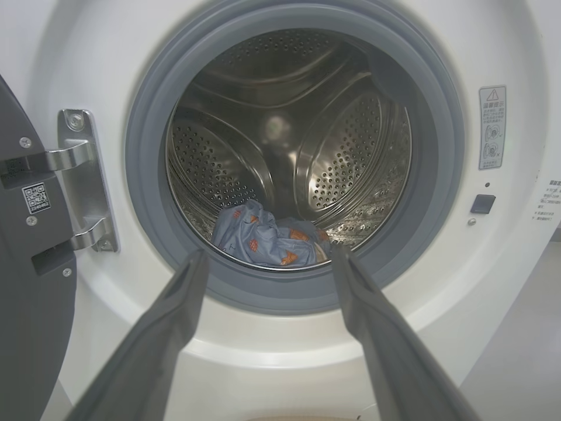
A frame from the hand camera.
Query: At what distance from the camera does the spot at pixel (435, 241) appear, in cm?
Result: 33.0 cm
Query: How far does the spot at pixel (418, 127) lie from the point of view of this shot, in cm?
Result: 28.6 cm
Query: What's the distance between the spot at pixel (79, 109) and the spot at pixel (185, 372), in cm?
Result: 33.9 cm
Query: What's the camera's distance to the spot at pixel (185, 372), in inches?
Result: 15.0 in
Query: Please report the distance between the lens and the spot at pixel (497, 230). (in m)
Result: 0.318 m
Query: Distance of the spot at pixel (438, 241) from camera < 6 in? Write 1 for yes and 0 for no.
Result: 0
